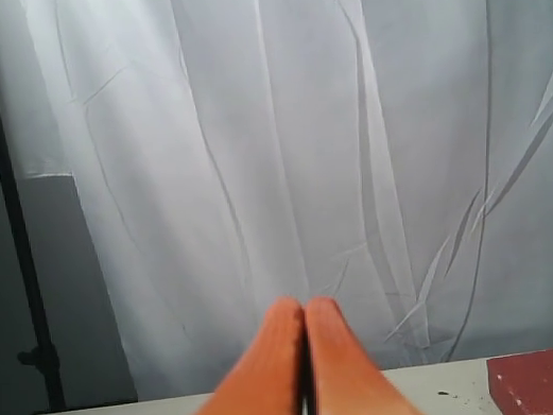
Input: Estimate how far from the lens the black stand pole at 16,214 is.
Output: About 0.755 m.
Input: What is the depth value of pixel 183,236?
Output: About 0.749 m.
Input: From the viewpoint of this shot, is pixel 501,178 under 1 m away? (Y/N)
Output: Y.
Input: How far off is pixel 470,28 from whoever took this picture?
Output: About 0.670 m.
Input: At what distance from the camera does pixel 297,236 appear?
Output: About 0.742 m.
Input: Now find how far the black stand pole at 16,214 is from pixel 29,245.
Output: About 0.047 m.
